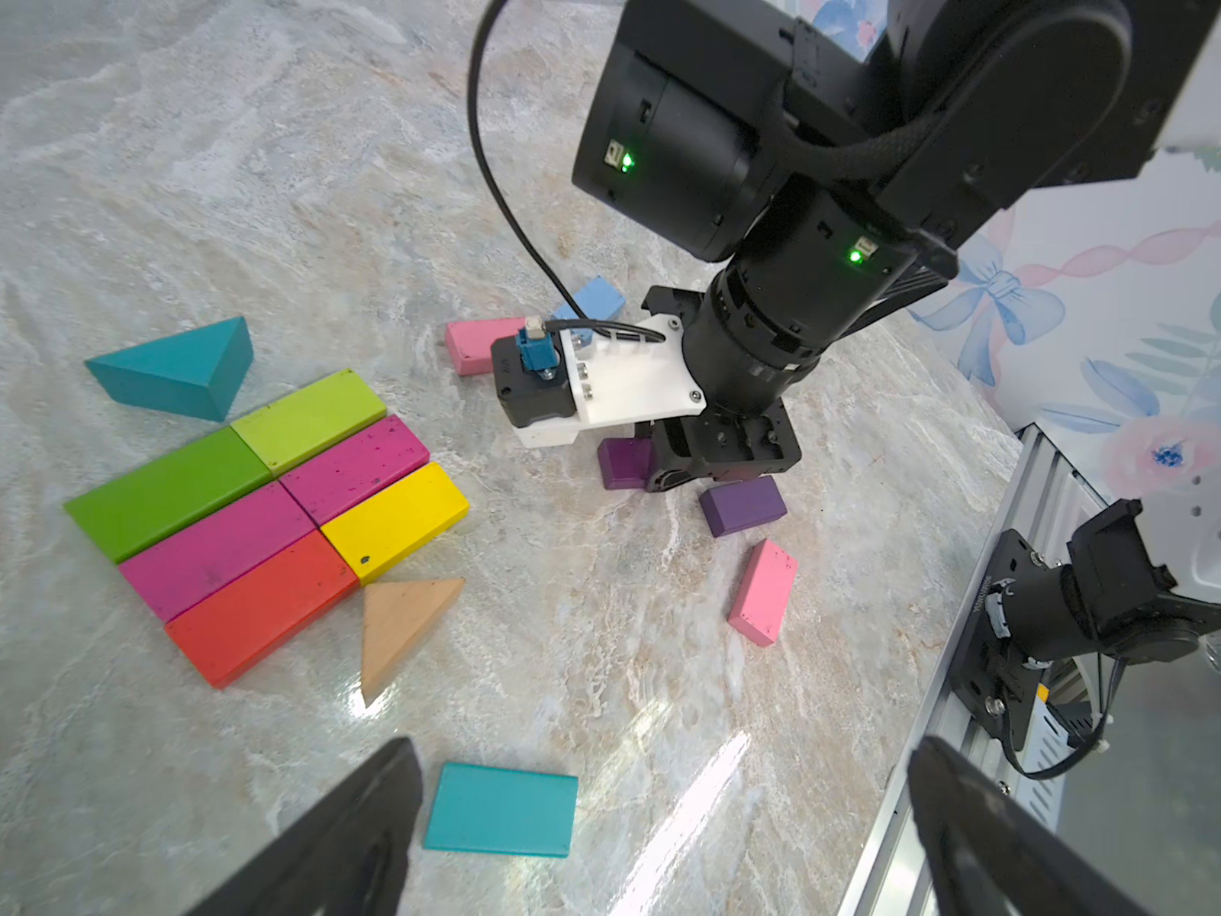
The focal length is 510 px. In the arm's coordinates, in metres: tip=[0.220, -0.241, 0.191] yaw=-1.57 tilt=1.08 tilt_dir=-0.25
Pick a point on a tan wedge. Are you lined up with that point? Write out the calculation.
Tan wedge: at (401, 627)
Spot straight below the gripper: (507, 784)
Offset right in the picture: about -0.056 m
Offset up in the picture: about 0.054 m
Picture right, in the arm's axes = (cos(yaw), sin(yaw)) = (cos(-1.57), sin(-1.57)) = (0.001, -1.000)
Picture up, in the arm's axes = (-sin(yaw), cos(yaw)) = (1.000, 0.001)
Move = offset right * picture right + offset up * picture up = -0.056 * (0.001, -1.000) + 0.054 * (1.000, 0.001) = (0.054, 0.056) m
Goal = tip + move = (0.220, -0.241) + (0.054, 0.056) = (0.274, -0.185) m
Distance to move = sqrt(0.054^2 + 0.056^2) = 0.078 m
Lined up (within 0.02 m)? 0.078 >= 0.02, so no
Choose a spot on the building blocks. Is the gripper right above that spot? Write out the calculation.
Building blocks: at (265, 508)
Spot straight below the gripper: (507, 784)
Offset right in the picture: about -0.123 m
Offset up in the picture: about 0.098 m
Picture right, in the arm's axes = (cos(yaw), sin(yaw)) = (cos(-1.57), sin(-1.57)) = (0.001, -1.000)
Picture up, in the arm's axes = (-sin(yaw), cos(yaw)) = (1.000, 0.001)
Move = offset right * picture right + offset up * picture up = -0.123 * (0.001, -1.000) + 0.098 * (1.000, 0.001) = (0.098, 0.123) m
Goal = tip + move = (0.220, -0.241) + (0.098, 0.123) = (0.318, -0.118) m
Distance to move = sqrt(0.098^2 + 0.123^2) = 0.157 m
Lined up (within 0.02 m)? 0.157 >= 0.02, so no
